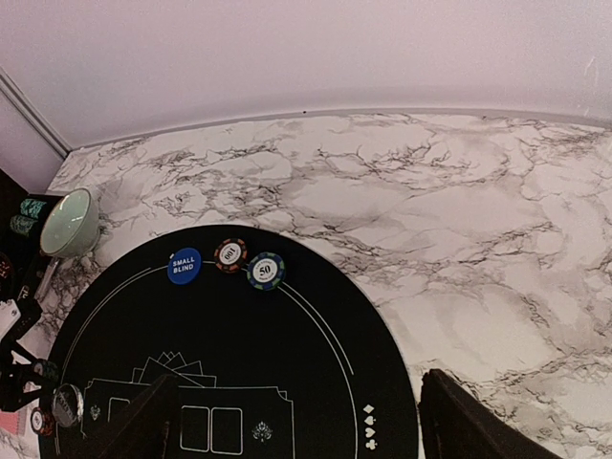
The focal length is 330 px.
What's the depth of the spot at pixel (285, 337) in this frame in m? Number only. 0.306
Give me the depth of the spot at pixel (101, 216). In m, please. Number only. 0.491
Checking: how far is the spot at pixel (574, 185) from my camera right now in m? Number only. 0.301
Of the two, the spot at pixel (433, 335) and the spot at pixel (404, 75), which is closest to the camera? spot at pixel (433, 335)
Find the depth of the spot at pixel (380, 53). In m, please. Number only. 0.391
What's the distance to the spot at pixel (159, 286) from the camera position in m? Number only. 0.378
